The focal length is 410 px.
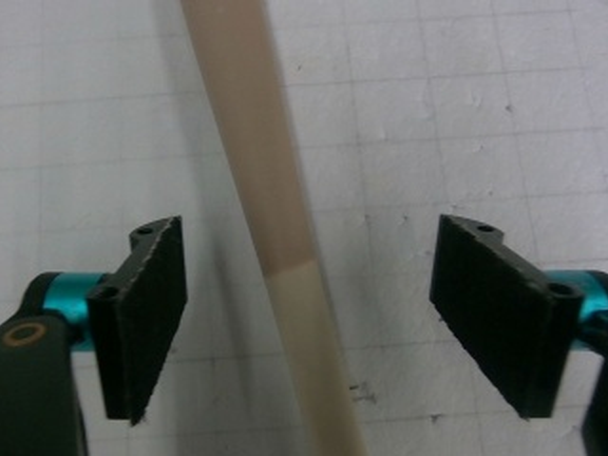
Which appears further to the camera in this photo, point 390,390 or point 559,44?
point 559,44

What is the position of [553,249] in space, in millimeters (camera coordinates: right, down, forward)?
(71, 6, 125)

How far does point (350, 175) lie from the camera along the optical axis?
0.407 feet

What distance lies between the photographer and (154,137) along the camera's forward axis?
0.397 ft

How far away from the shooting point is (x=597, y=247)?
4.98 inches

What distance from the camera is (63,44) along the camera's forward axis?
0.404 feet

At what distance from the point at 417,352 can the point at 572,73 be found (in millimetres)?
99

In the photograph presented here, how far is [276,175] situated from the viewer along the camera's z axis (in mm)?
120

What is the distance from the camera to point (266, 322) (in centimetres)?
11.5

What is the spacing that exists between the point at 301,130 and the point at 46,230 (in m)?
0.081

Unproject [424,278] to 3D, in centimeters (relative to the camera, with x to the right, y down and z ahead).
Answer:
(3.4, 1.4, 12.1)

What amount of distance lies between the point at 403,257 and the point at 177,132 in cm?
7.6

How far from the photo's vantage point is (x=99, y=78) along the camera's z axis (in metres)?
0.122

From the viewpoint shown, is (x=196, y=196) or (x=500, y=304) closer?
(x=500, y=304)

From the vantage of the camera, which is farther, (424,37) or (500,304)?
(424,37)

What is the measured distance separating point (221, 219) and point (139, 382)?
0.059 meters

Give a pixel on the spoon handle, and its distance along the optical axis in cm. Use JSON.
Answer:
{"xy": [263, 162], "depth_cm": 12.0}

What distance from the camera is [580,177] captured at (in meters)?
0.130
